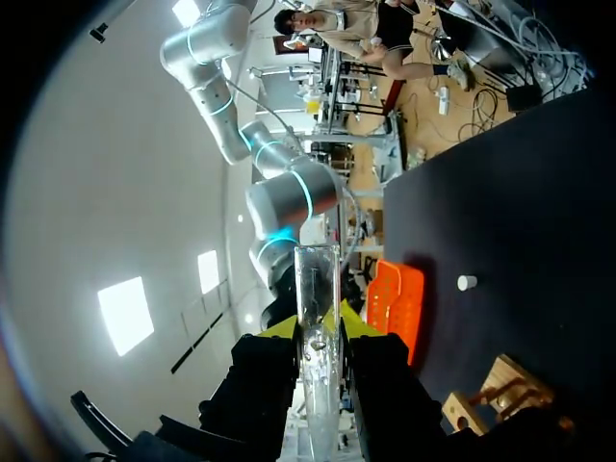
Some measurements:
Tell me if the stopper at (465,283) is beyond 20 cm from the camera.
Yes
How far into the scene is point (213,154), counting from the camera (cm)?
295.5 cm
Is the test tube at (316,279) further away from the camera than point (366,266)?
No
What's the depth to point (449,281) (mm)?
309 mm
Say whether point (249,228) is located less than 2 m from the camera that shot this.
No
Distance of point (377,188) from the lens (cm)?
284.7 cm
